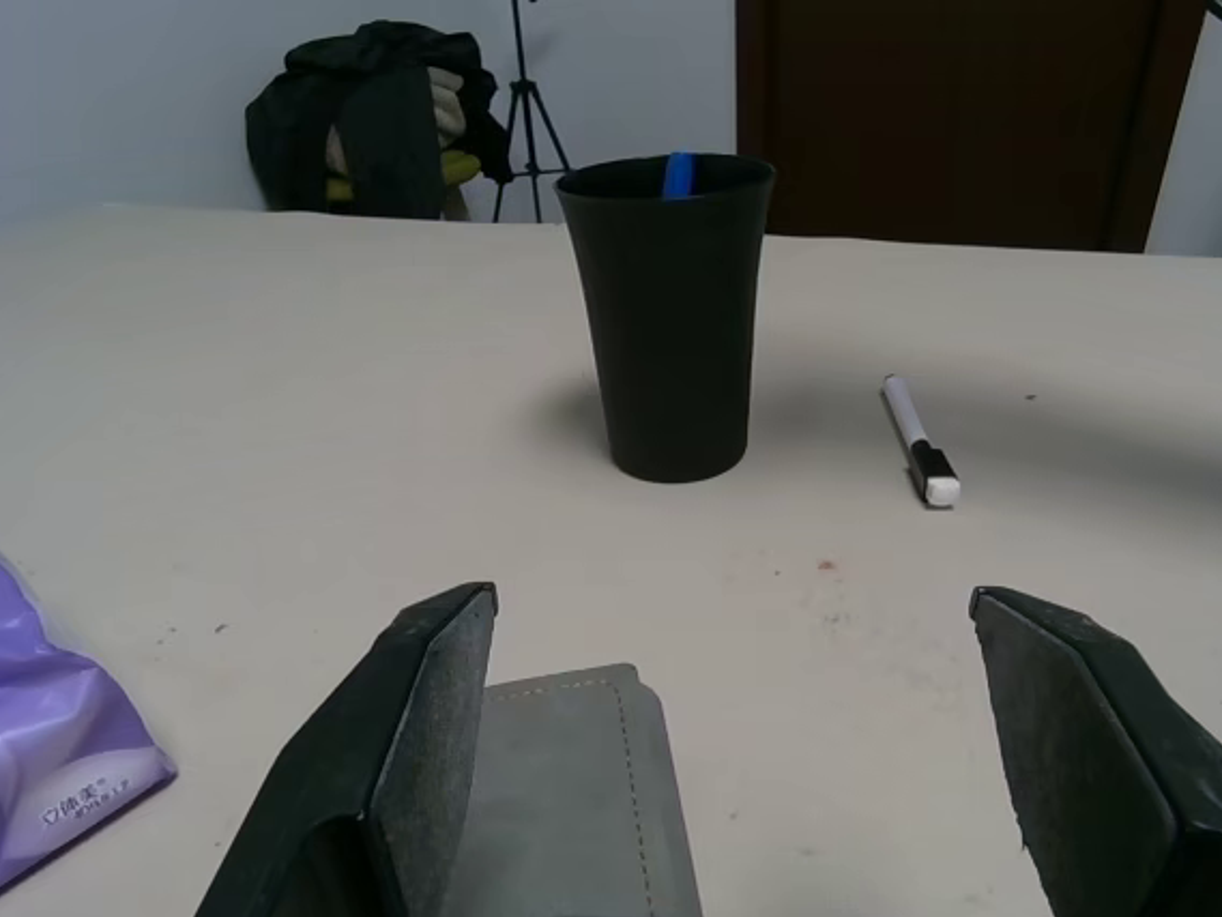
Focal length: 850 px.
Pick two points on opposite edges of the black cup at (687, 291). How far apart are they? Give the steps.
True size ≈ 13.4 cm
Opposite edges: (660, 157), (723, 471)
Size in the image = √((723 − 660)² + (471 − 157)²) = 320 px
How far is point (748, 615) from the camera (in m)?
0.279
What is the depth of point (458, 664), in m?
0.102
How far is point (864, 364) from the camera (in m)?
0.445
